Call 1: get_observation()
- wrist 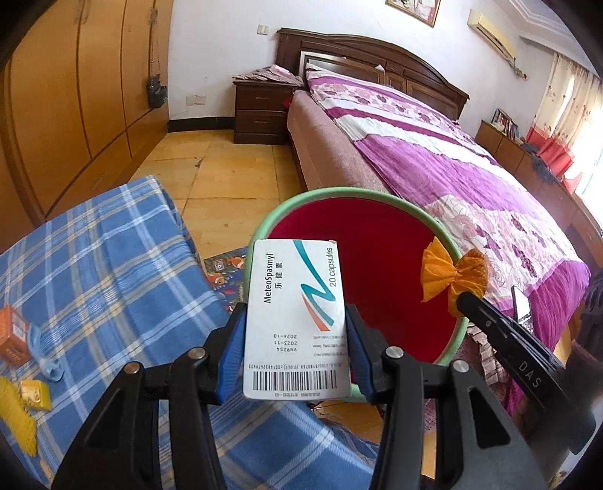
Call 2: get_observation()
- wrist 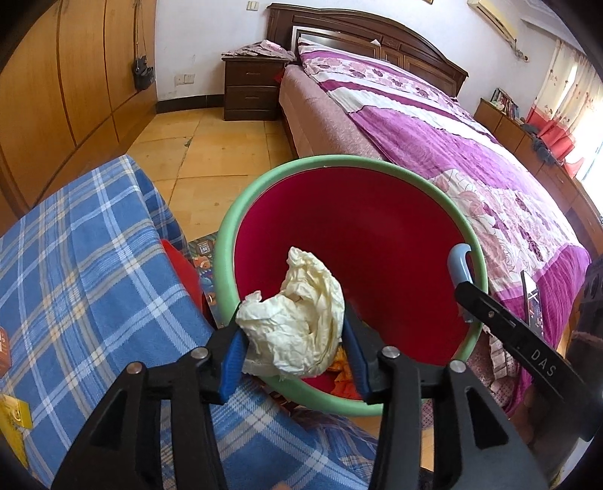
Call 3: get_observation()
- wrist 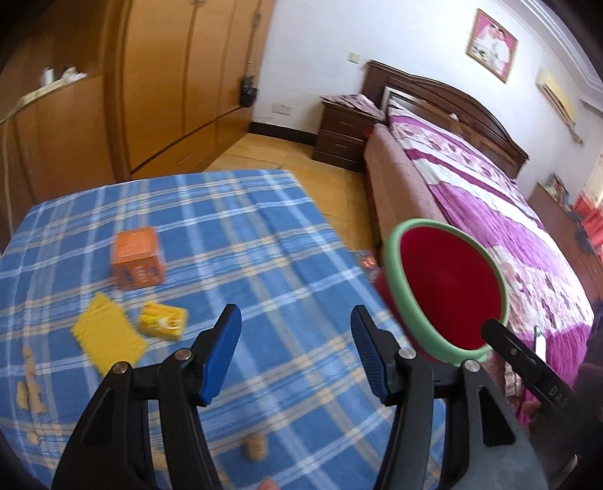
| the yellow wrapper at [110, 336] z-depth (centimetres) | 14.3 |
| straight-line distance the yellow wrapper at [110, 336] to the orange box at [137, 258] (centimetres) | 7.8 |
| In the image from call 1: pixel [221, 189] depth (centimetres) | 121.6 |
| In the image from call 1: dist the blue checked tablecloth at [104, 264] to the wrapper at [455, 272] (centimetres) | 34.5 |
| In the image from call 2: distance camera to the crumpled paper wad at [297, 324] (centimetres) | 9.8 |
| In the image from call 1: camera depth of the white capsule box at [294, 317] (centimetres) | 10.6 |
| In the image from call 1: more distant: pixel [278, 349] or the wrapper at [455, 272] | wrapper at [455, 272] |
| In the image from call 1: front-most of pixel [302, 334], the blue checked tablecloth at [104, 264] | pixel [302, 334] |
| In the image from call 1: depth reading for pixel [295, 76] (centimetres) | 147.6 |
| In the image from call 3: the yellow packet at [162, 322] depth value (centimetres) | 16.8 |
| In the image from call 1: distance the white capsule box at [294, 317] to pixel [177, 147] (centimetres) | 187.6 |
